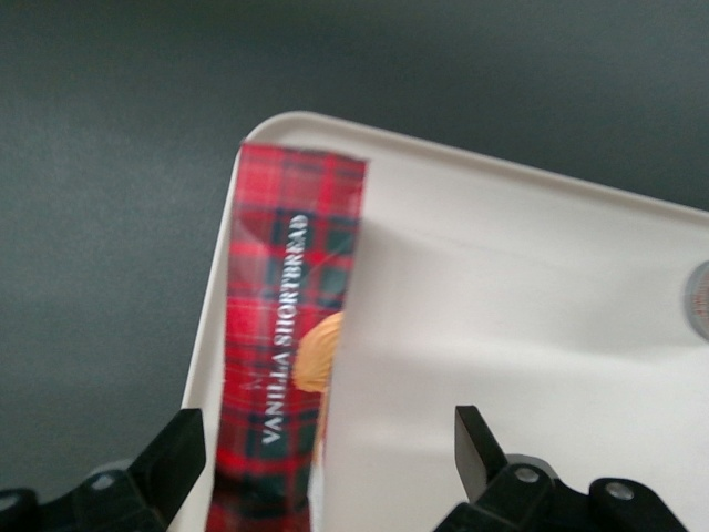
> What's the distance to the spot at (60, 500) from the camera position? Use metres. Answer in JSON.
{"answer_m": 0.105}
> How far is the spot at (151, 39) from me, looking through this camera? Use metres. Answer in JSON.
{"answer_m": 0.228}
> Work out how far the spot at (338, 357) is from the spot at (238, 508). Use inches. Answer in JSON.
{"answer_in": 4.5}
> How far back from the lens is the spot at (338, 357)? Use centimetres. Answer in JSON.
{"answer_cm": 23.4}
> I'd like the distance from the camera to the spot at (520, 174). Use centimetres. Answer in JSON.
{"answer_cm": 24.6}
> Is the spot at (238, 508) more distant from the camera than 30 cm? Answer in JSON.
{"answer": false}
